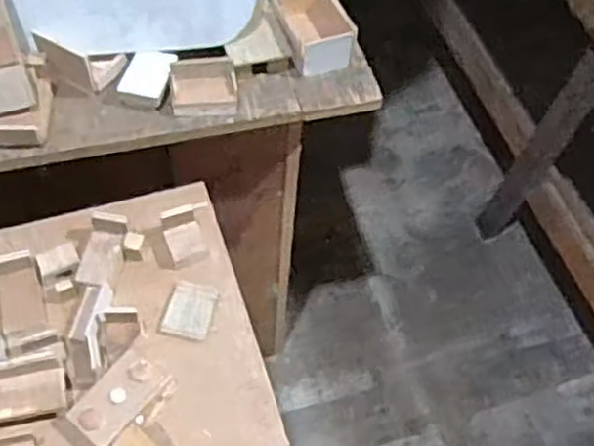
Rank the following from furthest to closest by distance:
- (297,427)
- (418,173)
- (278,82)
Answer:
(418,173) > (297,427) > (278,82)

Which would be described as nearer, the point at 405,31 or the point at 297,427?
the point at 297,427

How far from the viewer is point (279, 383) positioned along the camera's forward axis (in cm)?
143.4

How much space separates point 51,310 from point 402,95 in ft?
4.56

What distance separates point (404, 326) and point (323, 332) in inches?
6.54

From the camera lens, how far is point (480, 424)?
4.585 feet

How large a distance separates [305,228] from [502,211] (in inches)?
17.39

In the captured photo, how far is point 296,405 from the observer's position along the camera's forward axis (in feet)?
4.64

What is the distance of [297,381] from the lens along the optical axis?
1445mm

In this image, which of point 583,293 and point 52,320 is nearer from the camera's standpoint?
point 52,320

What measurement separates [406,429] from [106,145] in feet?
2.95

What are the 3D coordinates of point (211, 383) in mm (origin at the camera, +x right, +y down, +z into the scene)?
(-76, 141, 632)

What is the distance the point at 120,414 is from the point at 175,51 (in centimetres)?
40.4

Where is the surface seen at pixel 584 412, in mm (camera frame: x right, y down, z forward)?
(552, 364, 1452)

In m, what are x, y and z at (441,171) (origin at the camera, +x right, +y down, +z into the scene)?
(0.357, -0.129, 1.833)

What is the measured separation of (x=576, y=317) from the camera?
5.144 feet

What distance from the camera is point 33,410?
0.57 m

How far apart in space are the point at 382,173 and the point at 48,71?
3.711ft

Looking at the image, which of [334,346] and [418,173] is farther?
[418,173]

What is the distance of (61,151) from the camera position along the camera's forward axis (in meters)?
0.75

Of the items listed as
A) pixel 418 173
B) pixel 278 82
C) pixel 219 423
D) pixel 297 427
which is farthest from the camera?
pixel 418 173

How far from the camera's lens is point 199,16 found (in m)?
0.77

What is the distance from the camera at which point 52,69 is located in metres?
0.76
